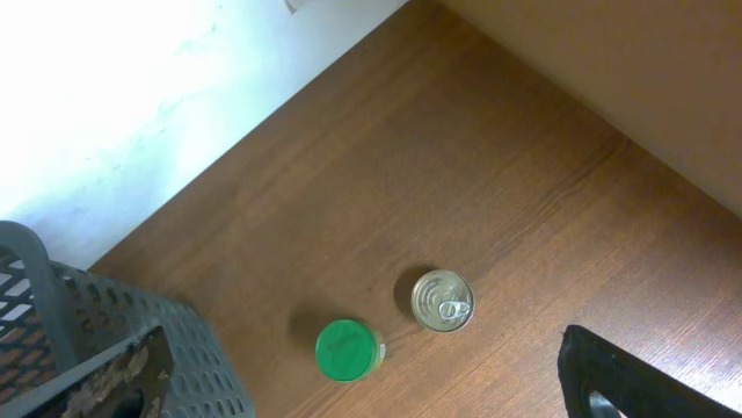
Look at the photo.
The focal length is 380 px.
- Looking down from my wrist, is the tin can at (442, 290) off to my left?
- no
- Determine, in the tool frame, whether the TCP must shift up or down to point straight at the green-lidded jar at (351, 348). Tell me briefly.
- You'd move down.
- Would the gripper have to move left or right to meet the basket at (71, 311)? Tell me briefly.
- Measured against the claw, the basket at (71, 311) lies left.
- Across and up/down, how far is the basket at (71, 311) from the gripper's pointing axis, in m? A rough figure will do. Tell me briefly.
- You'd move 0.24 metres left and 0.13 metres down.
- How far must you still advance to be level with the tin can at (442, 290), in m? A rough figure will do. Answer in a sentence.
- The along-axis distance from the fingertips to the tin can at (442, 290) works out to 0.31 metres.
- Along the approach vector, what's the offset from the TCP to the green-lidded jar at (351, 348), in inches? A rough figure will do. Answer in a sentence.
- The approach-axis offset between the TCP and the green-lidded jar at (351, 348) is 9 inches.
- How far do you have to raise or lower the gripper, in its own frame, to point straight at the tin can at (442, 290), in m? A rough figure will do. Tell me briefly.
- Shift 0.21 metres down.
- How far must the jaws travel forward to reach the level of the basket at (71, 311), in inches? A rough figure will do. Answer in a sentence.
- Along where the gripper points, the separation between its tips and the basket at (71, 311) is 6 inches.
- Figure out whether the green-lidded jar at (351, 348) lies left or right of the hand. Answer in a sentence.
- Relative to the gripper, the green-lidded jar at (351, 348) is on the left.
